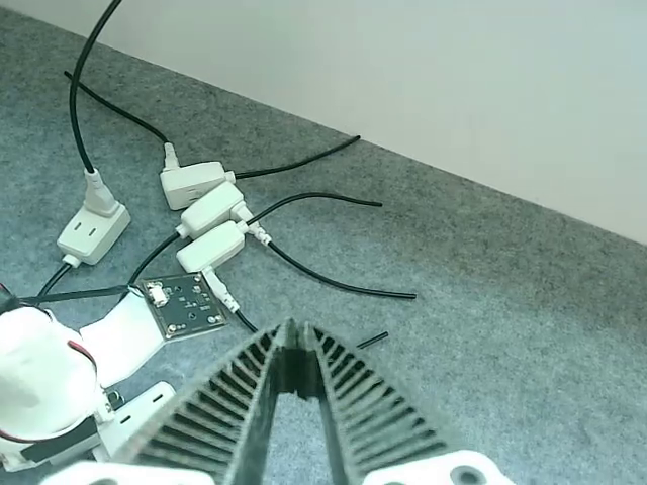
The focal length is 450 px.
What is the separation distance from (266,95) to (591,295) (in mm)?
343

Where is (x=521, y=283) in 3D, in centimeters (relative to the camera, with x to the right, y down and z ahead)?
(15.9, 3.4, 39.0)

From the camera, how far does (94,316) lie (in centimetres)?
32.9

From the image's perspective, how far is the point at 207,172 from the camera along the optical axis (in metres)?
0.363

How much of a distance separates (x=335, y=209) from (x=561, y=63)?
200mm

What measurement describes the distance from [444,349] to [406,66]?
22.2 centimetres

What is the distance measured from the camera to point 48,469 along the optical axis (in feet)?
0.926

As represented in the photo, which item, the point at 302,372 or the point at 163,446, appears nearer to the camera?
the point at 163,446

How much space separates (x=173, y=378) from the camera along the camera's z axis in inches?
12.50

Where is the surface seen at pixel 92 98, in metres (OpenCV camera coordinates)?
(-0.219, -0.131, 0.414)

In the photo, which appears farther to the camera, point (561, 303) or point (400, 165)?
point (400, 165)

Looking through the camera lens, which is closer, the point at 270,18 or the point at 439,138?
the point at 270,18

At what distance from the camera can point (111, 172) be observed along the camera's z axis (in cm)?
38.4

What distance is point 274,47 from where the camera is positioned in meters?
0.384

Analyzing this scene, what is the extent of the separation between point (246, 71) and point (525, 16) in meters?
0.237

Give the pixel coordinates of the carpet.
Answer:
(504,304)

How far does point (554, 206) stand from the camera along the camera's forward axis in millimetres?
426

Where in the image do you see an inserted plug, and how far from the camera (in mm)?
(98,192), 326 mm

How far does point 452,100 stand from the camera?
368 millimetres
